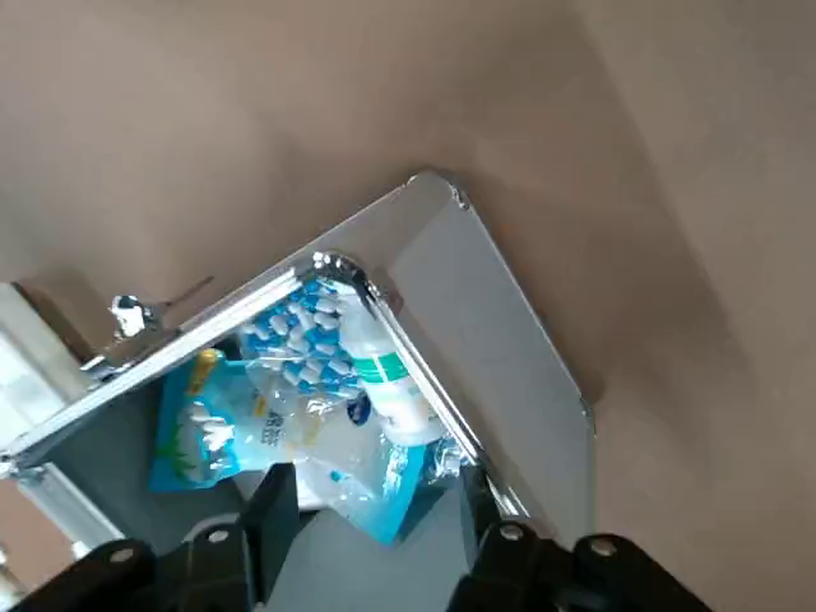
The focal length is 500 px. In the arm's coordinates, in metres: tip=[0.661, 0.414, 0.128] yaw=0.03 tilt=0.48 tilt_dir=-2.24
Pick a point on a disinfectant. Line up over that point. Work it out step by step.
Disinfectant: pixel (389, 383)
Where the gripper would land: (468, 307)
Gap right in the image ≈ -0.023 m
Gap up in the image ≈ -0.014 m
Image right, in the arm's axes = (cos(yaw), sin(yaw)) = (cos(0.03), sin(0.03)) = (1.000, 0.030)
Image up, in the arm's axes = (-sin(yaw), cos(yaw)) = (-0.030, 1.000)
Move = gap right × image right + gap up × image up = -0.023 × (1.000, 0.030) + (-0.014) × (-0.030, 1.000) = (-0.023, -0.015) m
Goal = tip + move = (0.661, 0.414) + (-0.023, -0.015) = (0.638, 0.399) m
Length of the move = √((-0.023)² + (-0.015)²) = 0.027 m
Already lined up (within 0.02 m)? 0.027 ≥ 0.02, so no
